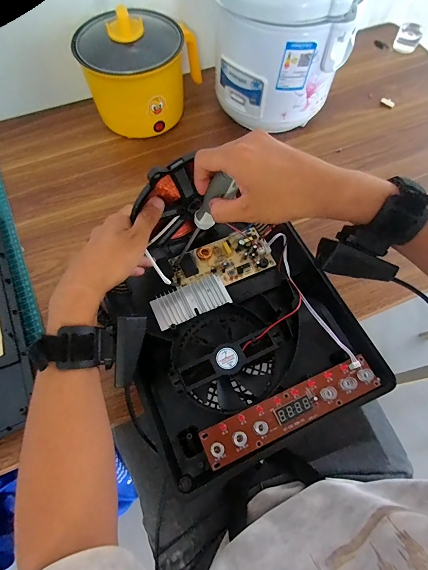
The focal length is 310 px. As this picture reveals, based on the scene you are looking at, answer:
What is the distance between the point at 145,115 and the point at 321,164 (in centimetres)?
39.0

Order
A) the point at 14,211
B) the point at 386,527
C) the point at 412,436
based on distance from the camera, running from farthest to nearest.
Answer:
1. the point at 412,436
2. the point at 14,211
3. the point at 386,527

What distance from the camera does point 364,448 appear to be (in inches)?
18.80

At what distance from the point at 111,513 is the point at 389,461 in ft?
1.378

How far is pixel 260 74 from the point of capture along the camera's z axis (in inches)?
18.86

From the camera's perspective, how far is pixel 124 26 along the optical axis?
1.525ft

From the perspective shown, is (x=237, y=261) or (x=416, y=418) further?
(x=416, y=418)

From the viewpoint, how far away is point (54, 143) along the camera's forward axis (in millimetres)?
576

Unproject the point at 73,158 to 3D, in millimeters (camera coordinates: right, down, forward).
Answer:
(-253, -228, 553)

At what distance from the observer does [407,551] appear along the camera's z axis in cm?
22.9

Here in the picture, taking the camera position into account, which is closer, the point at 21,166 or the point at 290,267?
the point at 290,267

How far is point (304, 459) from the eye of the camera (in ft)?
1.636

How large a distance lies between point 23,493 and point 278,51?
0.590 meters

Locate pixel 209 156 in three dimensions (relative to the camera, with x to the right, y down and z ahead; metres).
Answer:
(-0.004, -0.115, 0.277)

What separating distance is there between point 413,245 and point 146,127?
1.551 ft

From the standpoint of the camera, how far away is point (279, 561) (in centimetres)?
29.9

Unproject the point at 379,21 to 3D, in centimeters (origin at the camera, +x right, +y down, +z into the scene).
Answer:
(42.8, -67.9, 81.2)

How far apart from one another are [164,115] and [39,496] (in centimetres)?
55.7

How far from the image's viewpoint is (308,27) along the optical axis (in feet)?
1.426

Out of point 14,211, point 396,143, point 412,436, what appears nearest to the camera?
point 14,211

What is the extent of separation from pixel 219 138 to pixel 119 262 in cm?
39.4

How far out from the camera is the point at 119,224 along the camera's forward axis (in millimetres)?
317

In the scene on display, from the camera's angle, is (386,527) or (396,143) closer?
(386,527)
